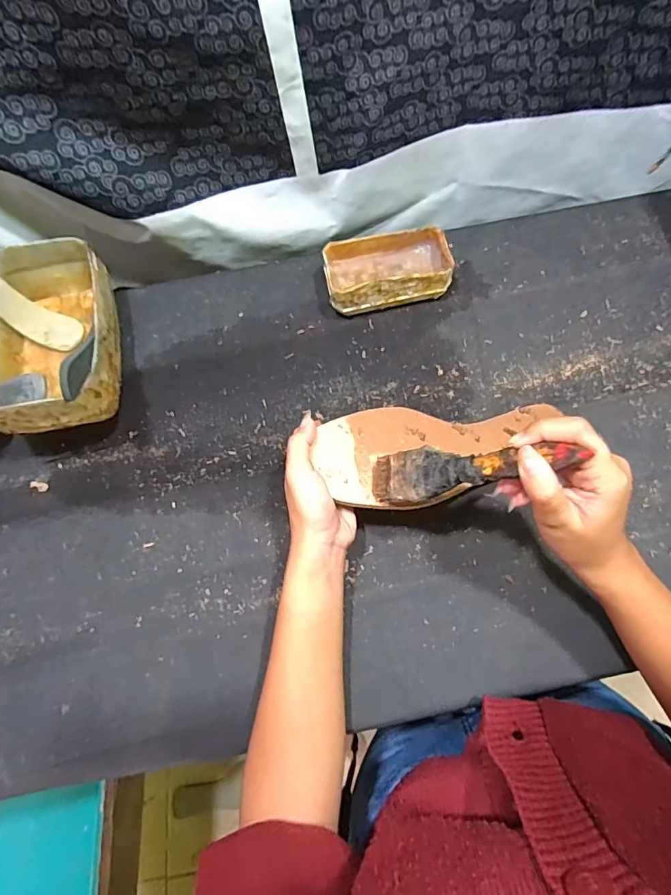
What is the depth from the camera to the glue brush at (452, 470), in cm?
31.7
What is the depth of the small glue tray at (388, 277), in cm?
48.8
